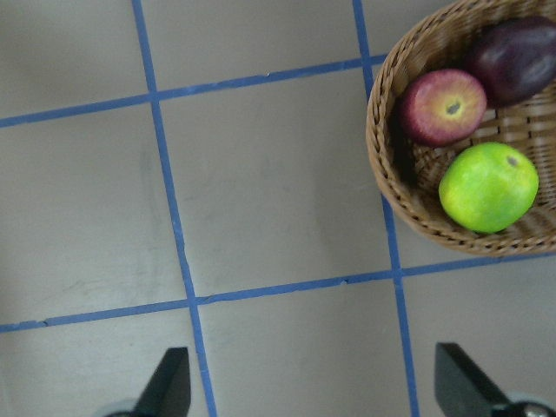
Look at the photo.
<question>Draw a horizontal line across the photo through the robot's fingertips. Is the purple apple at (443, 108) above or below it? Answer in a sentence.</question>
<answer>In the photo, the purple apple at (443, 108) is above the robot's fingertips.</answer>
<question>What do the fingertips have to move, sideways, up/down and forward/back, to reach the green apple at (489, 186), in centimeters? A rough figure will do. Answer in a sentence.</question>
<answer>Travel 17 centimeters right, 6 centimeters up and 20 centimeters forward.</answer>
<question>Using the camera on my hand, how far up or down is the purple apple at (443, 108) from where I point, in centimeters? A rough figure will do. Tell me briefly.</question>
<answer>Should be 13 centimeters up.</answer>
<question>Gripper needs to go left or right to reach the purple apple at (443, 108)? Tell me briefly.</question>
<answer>Looks like right.</answer>
